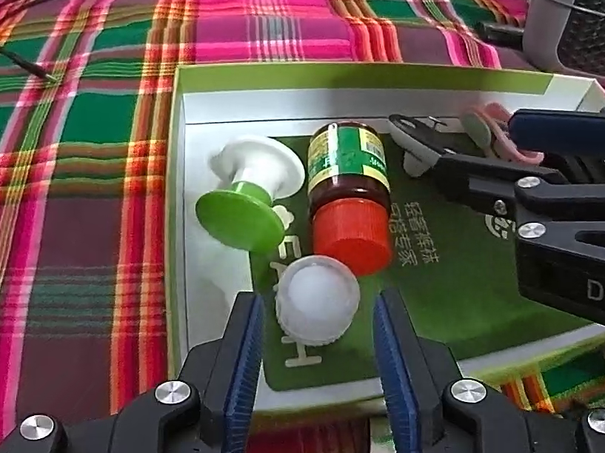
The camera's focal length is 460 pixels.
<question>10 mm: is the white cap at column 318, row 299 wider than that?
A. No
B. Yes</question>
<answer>B</answer>
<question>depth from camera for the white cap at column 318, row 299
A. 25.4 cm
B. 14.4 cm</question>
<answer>B</answer>
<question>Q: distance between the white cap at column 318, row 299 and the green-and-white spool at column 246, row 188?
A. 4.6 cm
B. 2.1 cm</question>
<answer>A</answer>
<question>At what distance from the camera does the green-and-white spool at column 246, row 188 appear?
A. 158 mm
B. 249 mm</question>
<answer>A</answer>
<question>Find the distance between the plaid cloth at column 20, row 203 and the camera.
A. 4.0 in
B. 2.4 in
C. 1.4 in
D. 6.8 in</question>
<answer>D</answer>
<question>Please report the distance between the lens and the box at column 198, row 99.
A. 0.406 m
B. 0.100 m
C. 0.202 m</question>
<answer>C</answer>
